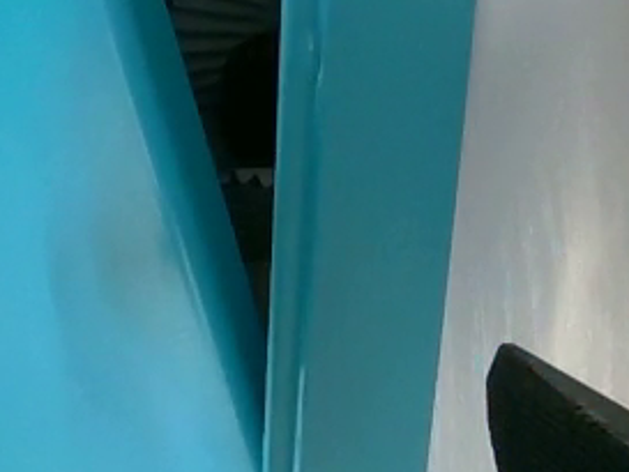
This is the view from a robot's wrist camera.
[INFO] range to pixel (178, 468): 16.8 cm
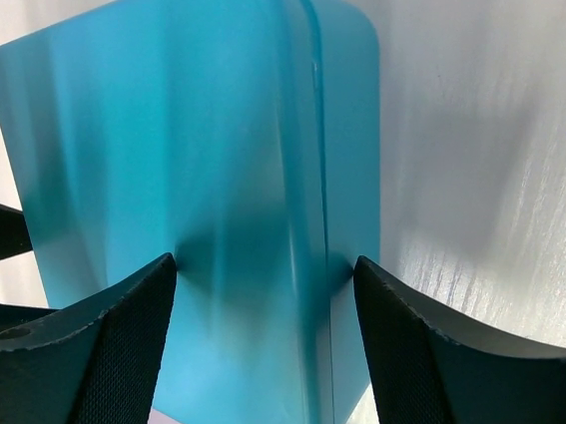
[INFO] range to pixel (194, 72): 11.6 cm
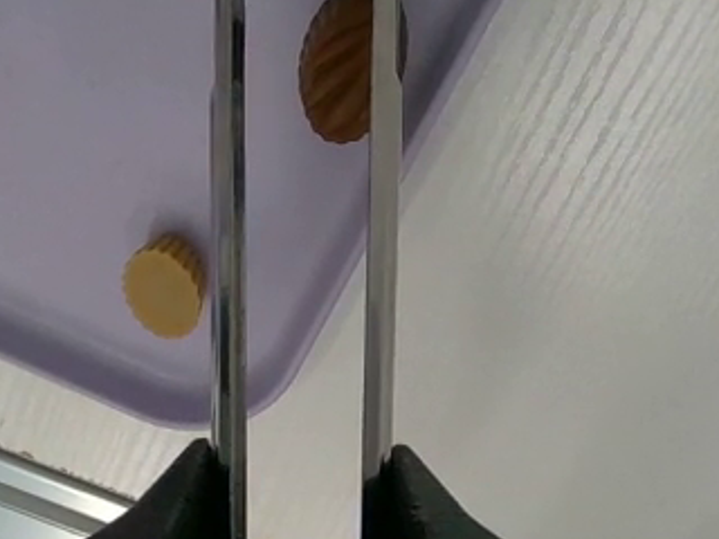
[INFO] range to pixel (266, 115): 21.8 cm
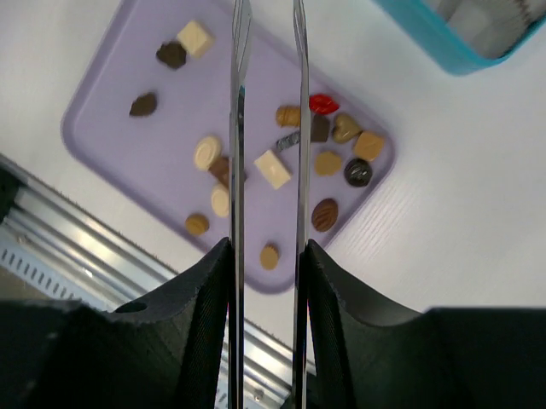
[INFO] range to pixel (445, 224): 33.7 cm
